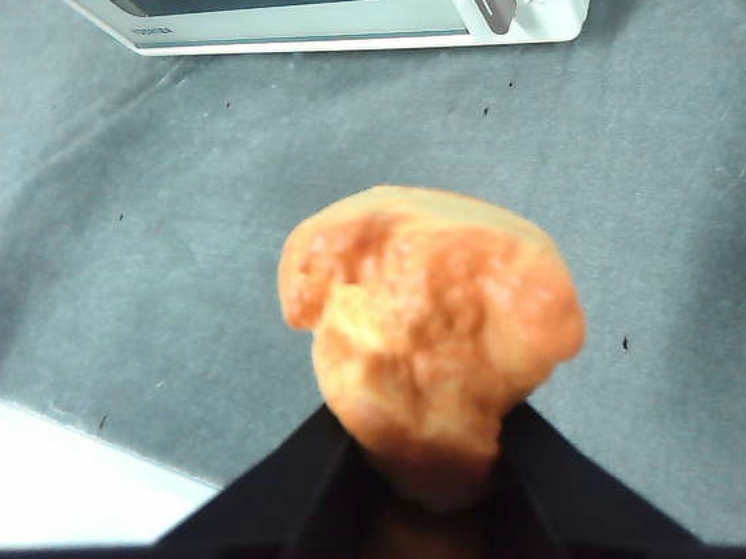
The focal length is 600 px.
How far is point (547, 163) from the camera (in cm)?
34.5
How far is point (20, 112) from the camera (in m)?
0.588
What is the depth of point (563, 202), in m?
0.333
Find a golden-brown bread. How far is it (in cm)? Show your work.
Pixel: (431, 326)
Opposite edges: (292, 231), (522, 398)
Size in the image = sqrt((522 - 292)^2 + (398 - 231)^2) = 284 px
Actual size: about 4.3 cm
Distance = focal length * actual size / size in the image = 600 * 4.3 / 284 = 9.1 cm
